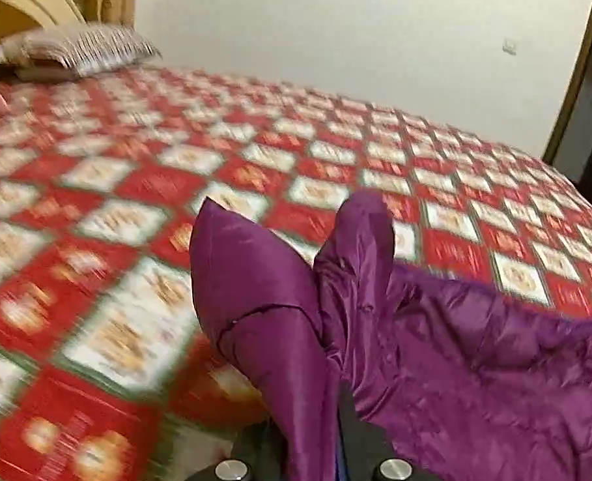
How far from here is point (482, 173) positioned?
0.87 m

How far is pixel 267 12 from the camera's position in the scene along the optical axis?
1.95 m

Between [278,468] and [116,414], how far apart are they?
0.621 ft

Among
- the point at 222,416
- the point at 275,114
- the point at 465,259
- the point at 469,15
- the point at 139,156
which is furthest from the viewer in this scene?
the point at 469,15

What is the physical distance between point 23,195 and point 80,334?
280mm

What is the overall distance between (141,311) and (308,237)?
0.21 m

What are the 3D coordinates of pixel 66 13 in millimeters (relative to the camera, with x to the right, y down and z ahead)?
(-934, -960, 1257)

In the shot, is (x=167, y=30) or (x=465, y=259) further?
(x=167, y=30)

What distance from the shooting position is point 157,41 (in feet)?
6.77

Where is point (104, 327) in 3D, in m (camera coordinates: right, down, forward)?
(-0.148, 0.063, 0.279)

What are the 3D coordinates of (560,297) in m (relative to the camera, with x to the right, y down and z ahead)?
(0.358, 0.068, 0.456)

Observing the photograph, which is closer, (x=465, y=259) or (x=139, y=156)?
(x=465, y=259)

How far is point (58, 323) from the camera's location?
10.55 inches

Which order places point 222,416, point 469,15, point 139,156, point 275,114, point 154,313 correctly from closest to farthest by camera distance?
point 222,416 → point 154,313 → point 139,156 → point 275,114 → point 469,15

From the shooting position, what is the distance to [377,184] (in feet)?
2.08

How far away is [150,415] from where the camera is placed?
0.23 metres

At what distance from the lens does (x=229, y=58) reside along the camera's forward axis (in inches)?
82.66

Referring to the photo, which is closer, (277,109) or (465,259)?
(465,259)

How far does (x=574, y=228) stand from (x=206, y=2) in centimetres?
209.5

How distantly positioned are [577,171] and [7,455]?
4851mm

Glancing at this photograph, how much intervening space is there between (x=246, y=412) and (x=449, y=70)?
7.360 ft

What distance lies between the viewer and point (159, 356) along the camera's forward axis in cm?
27.1

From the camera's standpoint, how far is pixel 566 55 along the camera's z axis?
1808 millimetres
